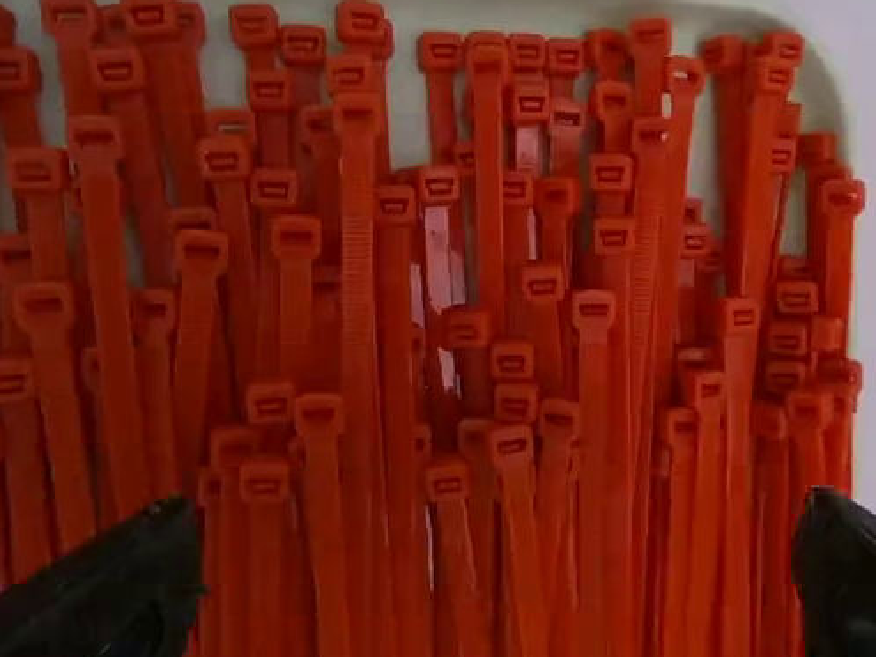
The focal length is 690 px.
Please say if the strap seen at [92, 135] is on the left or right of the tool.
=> Left
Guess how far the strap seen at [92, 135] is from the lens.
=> 127 millimeters
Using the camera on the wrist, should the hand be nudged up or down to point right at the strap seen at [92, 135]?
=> Up
